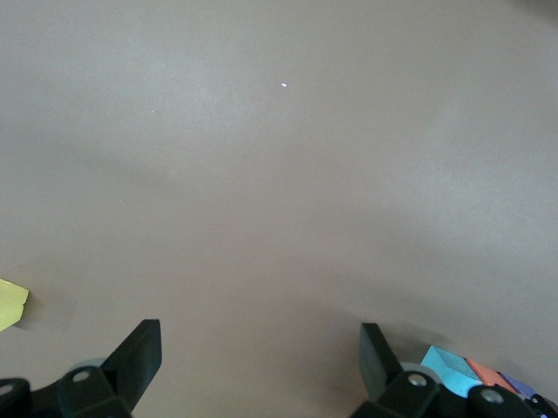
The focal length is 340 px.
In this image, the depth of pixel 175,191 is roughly 21 inches.
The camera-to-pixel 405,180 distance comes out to 20 inches.
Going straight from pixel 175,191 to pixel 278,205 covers 6 inches.
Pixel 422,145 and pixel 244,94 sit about 11 inches from each other.
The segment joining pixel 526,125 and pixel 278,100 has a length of 14 inches.
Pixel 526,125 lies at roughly 19 inches from the camera.
